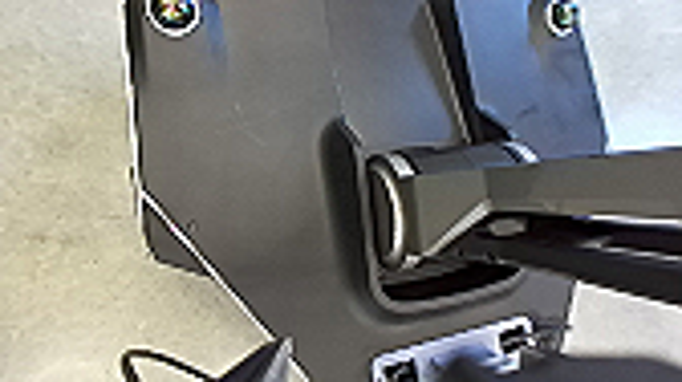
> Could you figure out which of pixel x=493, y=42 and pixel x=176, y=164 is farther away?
pixel x=493, y=42
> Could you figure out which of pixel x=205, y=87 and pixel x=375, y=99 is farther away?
pixel x=375, y=99
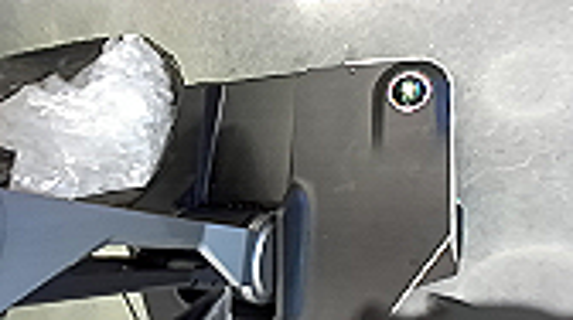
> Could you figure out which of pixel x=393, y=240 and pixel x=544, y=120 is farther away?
pixel x=544, y=120
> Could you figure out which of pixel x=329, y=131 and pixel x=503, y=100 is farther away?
pixel x=503, y=100
